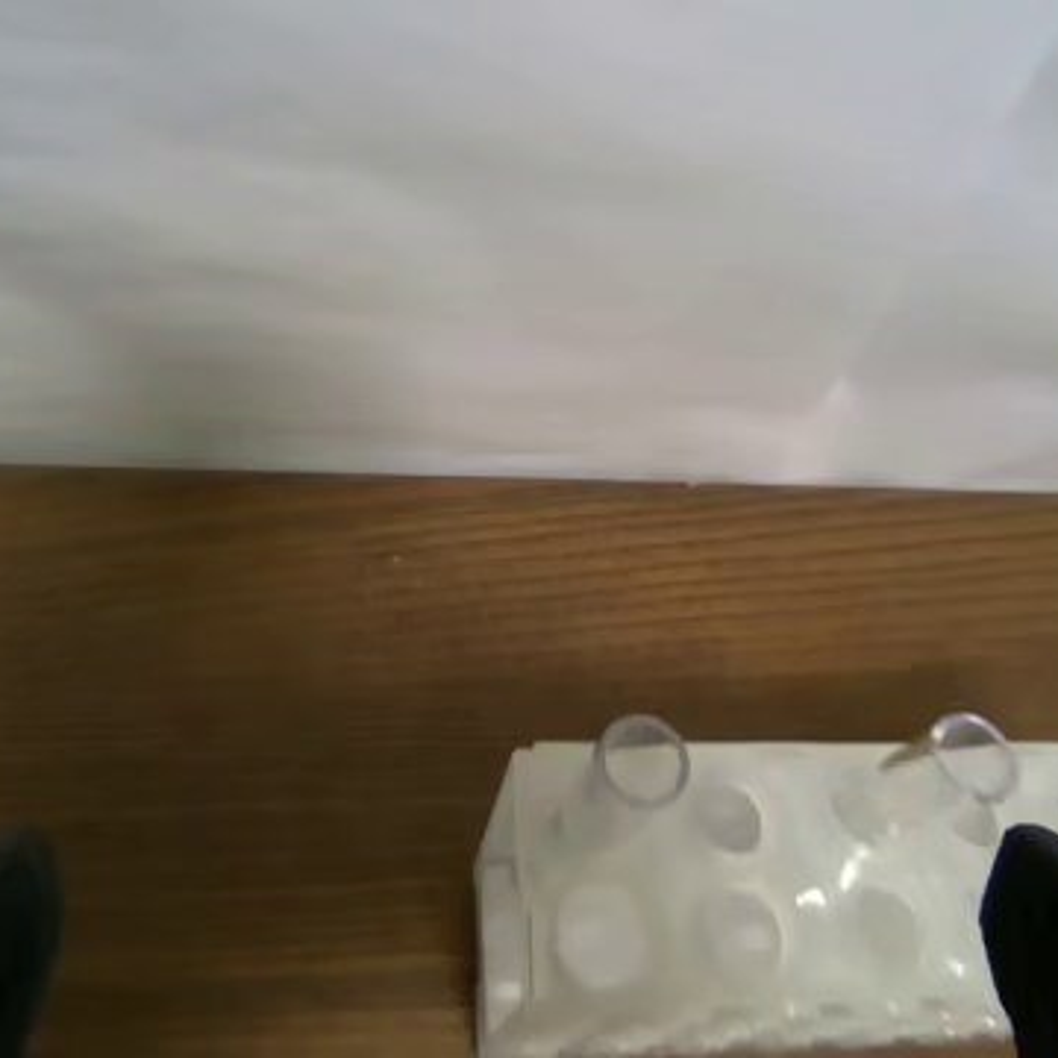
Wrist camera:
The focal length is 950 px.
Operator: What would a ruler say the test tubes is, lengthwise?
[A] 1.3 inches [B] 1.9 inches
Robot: A
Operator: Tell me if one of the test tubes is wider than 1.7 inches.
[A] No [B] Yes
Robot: A
